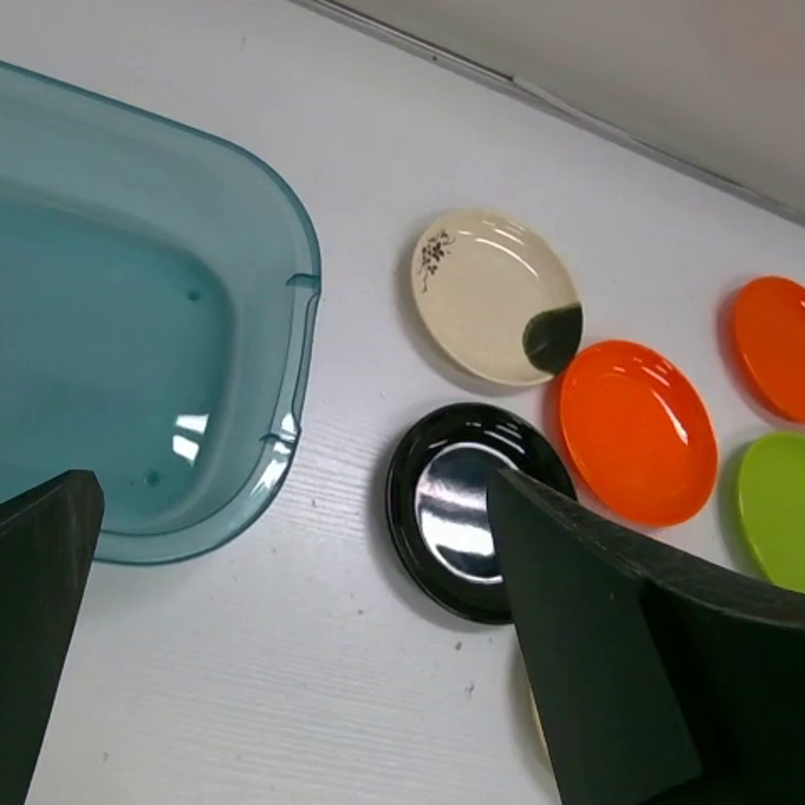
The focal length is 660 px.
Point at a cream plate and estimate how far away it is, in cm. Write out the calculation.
Pixel: (492, 289)
Edges: (428, 230), (565, 366)
Size in the image = √((565 − 428)² + (366 − 230)²) = 193 px
Physical size ≈ 14.9 cm
Depth = focal length × physical size / size in the image = 660 × 14.9 / 193 = 51.0 cm
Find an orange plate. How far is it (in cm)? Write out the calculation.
Pixel: (641, 445)
Edges: (595, 346), (682, 520)
Size in the image = √((682 − 595)² + (520 − 346)²) = 195 px
Physical size ≈ 14.7 cm
Depth = focal length × physical size / size in the image = 660 × 14.7 / 195 = 49.8 cm
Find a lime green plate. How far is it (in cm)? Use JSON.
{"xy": [790, 482], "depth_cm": 54.9}
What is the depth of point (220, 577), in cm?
38.8
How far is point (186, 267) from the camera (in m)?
0.44
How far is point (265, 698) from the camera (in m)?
0.37
